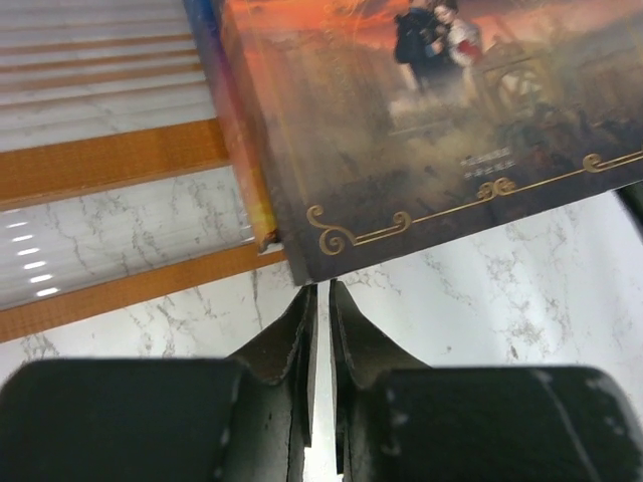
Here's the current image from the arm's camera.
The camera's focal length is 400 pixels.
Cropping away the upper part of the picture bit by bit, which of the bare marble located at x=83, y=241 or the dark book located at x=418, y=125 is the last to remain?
the bare marble

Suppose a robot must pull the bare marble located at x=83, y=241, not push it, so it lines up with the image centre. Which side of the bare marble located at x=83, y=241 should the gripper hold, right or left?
right

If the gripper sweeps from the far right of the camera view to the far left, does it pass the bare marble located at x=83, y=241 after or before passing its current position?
after

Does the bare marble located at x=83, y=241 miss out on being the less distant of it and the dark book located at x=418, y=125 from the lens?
yes

